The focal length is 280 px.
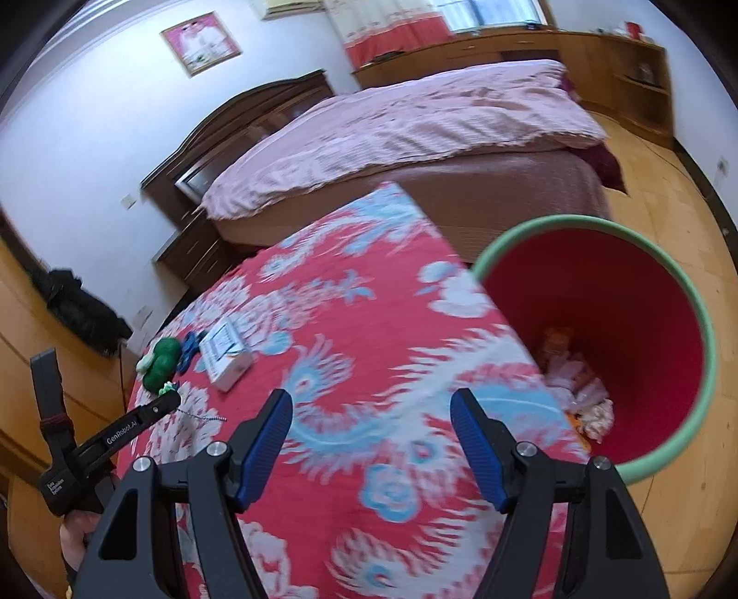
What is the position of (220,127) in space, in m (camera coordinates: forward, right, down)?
(1.596, -1.164, -1.500)

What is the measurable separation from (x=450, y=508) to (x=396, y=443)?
52mm

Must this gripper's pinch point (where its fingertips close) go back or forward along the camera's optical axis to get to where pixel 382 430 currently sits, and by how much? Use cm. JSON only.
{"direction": "forward", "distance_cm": 3.6}

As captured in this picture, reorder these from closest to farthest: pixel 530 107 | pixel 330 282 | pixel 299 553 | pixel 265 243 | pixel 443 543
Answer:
pixel 443 543
pixel 299 553
pixel 330 282
pixel 530 107
pixel 265 243

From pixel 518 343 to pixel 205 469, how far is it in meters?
0.172

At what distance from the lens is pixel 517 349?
0.514 feet

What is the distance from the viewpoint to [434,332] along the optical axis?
19.2cm

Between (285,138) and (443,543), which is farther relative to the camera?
(285,138)

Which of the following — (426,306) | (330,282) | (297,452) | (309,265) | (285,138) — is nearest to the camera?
(297,452)

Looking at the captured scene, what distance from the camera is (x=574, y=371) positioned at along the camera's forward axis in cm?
31.1

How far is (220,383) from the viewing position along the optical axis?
9.55 inches

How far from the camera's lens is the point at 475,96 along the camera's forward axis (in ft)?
2.108

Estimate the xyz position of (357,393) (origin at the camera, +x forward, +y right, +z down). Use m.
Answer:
(0.189, -0.009, 0.050)

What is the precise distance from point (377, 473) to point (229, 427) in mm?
151

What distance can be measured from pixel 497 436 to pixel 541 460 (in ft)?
0.060

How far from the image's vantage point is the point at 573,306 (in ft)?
0.955

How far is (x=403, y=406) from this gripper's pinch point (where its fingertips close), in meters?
0.048

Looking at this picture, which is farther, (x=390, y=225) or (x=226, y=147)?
(x=226, y=147)

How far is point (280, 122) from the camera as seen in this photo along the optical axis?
189.4 centimetres

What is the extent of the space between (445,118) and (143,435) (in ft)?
3.003

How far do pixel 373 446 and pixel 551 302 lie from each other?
0.914 ft

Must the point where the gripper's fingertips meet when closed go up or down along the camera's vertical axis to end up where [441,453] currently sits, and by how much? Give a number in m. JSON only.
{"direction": "down", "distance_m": 0.037}

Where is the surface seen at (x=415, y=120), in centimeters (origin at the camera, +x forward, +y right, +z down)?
(66.5, 13.2, -58.2)

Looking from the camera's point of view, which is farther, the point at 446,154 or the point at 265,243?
the point at 265,243

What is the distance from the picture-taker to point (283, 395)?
11.0 centimetres

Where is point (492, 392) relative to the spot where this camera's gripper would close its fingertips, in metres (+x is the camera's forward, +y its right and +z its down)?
(0.019, 0.069, 0.005)

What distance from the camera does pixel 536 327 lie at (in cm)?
33.5
